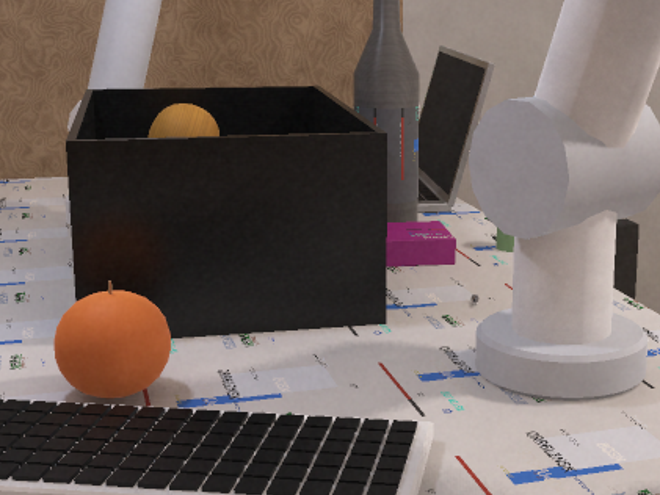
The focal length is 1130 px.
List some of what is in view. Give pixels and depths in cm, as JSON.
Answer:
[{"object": "keyboard", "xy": [104, 459], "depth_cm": 69.7}, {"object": "bottle", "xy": [391, 97], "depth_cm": 126.6}, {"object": "box", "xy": [420, 245], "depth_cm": 117.7}]

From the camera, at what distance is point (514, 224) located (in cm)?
81.2

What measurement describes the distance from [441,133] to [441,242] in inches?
15.76

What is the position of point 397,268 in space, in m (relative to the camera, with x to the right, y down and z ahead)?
(0.071, 0.022, 1.174)

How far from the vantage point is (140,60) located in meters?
1.34

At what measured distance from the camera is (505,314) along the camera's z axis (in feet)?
2.96

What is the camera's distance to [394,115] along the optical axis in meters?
1.27

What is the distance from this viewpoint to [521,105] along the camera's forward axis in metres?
0.79

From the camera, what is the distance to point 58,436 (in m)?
0.73

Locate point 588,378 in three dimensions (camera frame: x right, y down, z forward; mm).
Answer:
(187, 95, 806)

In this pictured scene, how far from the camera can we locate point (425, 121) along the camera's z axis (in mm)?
1659

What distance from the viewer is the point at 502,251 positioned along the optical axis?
1238 mm
